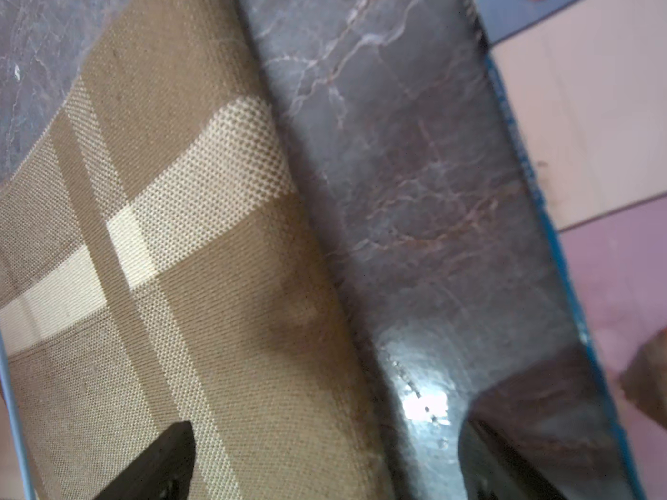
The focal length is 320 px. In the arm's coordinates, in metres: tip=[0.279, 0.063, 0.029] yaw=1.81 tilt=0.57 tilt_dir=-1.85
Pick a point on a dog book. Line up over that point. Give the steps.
Dog book: pixel (662, 226)
Spot straight below the gripper: (341, 419)
Gap right in the picture ≈ 0.068 m
Gap up in the picture ≈ 0.062 m
Picture right, in the arm's axes = (cos(yaw), sin(yaw)) = (cos(1.81), sin(1.81)) = (-0.237, 0.972)
Picture up, in the arm's axes = (-sin(yaw), cos(yaw)) = (-0.972, -0.237)
Move = gap right × picture right + gap up × picture up = 0.068 × (-0.237, 0.972) + 0.062 × (-0.972, -0.237) = (-0.076, 0.051) m
Target = tip + move = (0.279, 0.063) + (-0.076, 0.051) = (0.203, 0.114) m
Distance to move = √((-0.076)² + 0.051²) = 0.092 m
Lined up to begin with (within 0.02 m)? 0.092 ≥ 0.02, so no
